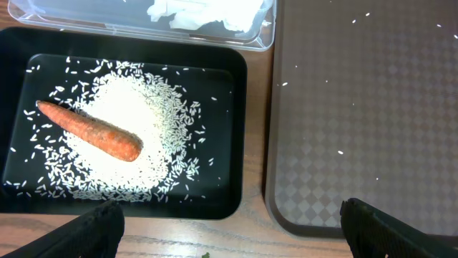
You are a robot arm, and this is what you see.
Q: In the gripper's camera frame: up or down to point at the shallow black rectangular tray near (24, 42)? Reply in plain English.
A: The gripper should go up.
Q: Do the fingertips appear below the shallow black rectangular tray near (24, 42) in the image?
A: Yes.
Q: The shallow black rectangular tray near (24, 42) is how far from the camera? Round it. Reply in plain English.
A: I'd say 26 cm.
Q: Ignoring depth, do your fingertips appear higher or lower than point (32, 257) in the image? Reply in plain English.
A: In the image, the fingertips appear higher than point (32, 257).
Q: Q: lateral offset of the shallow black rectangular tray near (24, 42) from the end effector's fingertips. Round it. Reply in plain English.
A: From here, 24 cm to the left.
